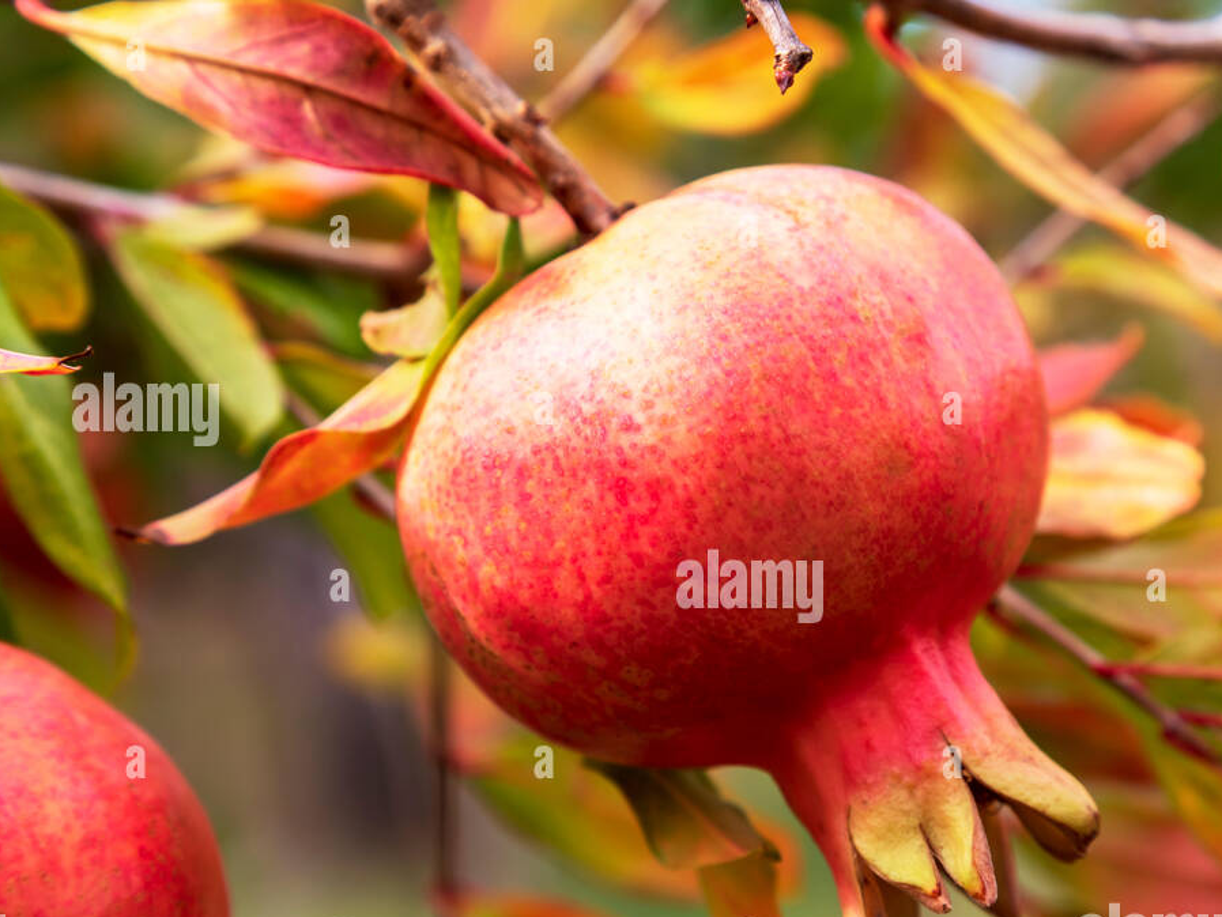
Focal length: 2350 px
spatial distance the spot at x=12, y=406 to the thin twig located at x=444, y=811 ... 115 mm
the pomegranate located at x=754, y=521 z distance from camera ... 253 mm
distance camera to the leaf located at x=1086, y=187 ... 319 mm
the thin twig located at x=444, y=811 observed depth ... 386 mm
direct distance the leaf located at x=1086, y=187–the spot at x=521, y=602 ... 109 mm
